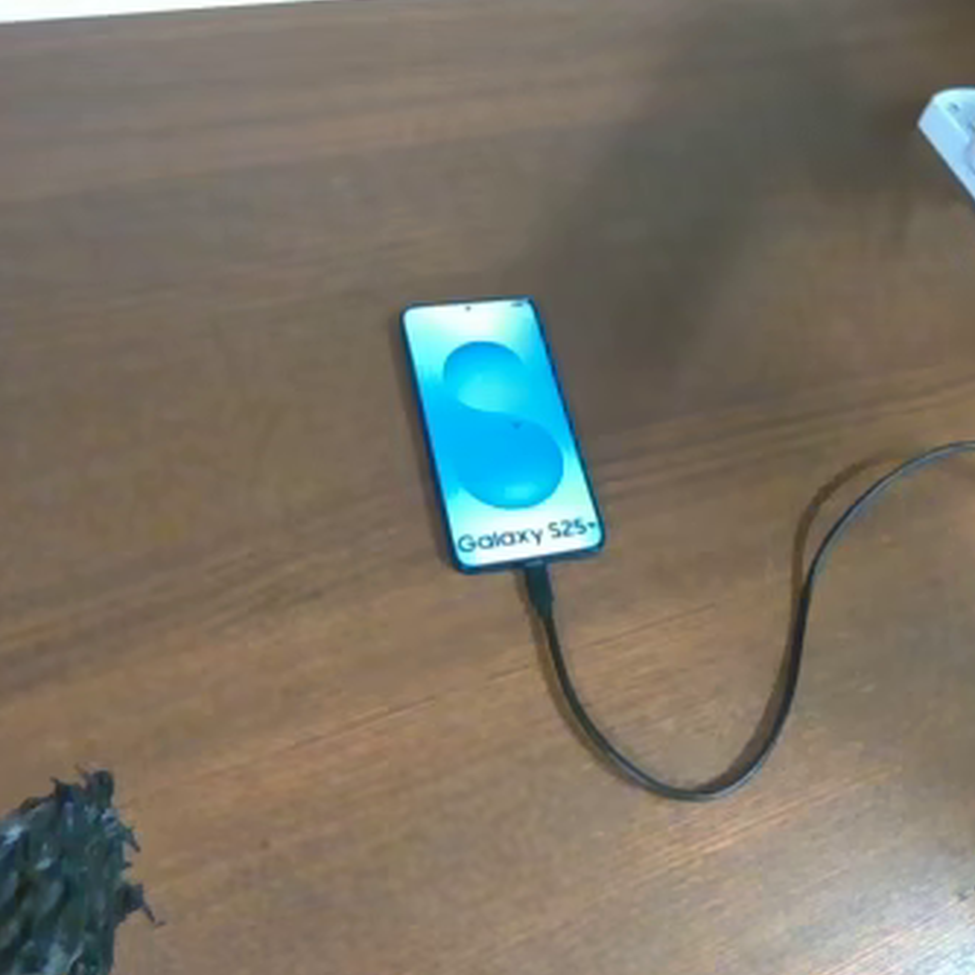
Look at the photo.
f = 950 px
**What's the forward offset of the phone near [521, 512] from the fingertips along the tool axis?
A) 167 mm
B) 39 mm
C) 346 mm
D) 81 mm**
C)

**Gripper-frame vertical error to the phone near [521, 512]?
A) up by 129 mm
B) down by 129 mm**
B)

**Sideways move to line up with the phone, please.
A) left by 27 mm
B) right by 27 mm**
A)

